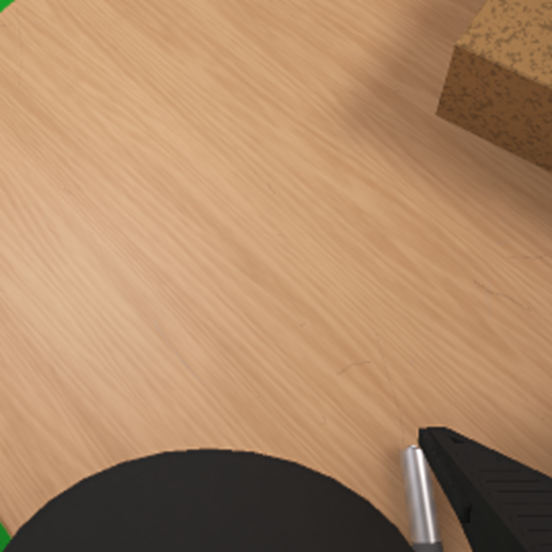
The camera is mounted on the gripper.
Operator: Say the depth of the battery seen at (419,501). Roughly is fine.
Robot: The depth is 10 inches.
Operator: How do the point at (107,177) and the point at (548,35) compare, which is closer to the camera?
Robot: The point at (548,35).
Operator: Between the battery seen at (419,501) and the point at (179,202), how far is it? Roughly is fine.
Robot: About 6 inches apart.
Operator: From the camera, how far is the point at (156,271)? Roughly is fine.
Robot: Around 12 inches.
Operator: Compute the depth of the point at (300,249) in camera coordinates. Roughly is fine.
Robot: The camera is 11 inches from the point at (300,249).
